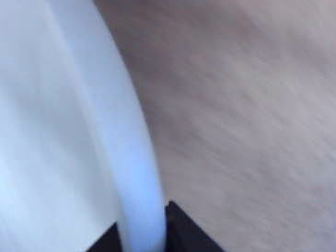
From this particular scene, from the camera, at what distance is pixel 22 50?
6.26 inches

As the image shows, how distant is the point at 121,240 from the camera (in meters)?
0.092

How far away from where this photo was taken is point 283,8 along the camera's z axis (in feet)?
0.711

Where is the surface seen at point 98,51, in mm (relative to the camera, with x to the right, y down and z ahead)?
(-16, -17, 94)

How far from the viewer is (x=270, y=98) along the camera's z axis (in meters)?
0.221

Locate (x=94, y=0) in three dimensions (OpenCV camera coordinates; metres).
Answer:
(-0.044, -0.076, 0.253)

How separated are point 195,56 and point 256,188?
8.0cm

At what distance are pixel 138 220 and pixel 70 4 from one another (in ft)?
0.164

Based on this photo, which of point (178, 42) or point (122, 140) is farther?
point (178, 42)

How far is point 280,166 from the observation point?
224mm

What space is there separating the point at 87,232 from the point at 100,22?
9.6 centimetres

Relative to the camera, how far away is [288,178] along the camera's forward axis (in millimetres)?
224

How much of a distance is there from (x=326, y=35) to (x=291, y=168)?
0.069m

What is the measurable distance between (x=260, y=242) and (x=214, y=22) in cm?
12.3

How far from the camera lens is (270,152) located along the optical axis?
225 millimetres

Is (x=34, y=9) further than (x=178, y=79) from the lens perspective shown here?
No

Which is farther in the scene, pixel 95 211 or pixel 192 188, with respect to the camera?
pixel 192 188

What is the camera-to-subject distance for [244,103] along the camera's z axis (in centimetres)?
22.6

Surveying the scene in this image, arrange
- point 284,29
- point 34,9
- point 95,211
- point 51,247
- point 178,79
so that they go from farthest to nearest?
point 178,79 > point 284,29 > point 51,247 > point 95,211 > point 34,9

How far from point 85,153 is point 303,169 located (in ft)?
0.400

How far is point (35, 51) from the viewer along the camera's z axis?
0.497ft

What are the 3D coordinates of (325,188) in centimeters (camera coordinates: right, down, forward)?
(8.1, 3.2, 22.0)

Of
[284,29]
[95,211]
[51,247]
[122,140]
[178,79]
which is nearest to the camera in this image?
[122,140]
